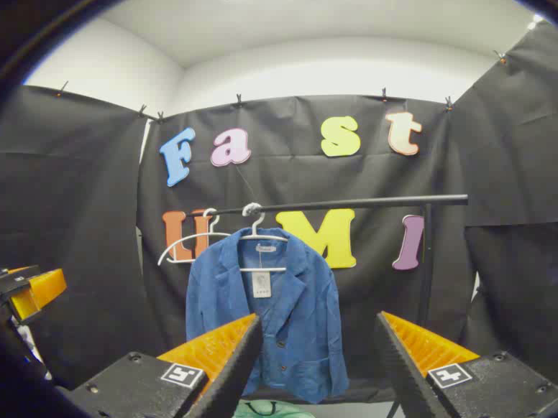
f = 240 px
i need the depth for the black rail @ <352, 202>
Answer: approximately 40.7 cm
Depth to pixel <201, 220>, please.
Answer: approximately 111.8 cm
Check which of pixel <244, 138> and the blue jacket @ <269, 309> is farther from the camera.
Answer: pixel <244, 138>
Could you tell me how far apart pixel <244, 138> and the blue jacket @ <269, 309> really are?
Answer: approximately 93.2 cm
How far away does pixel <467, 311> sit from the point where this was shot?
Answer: approximately 74.2 cm
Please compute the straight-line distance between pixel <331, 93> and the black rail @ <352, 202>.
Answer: approximately 107.7 cm
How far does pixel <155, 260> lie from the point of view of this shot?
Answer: approximately 113.8 cm
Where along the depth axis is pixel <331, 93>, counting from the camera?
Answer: approximately 116.2 cm
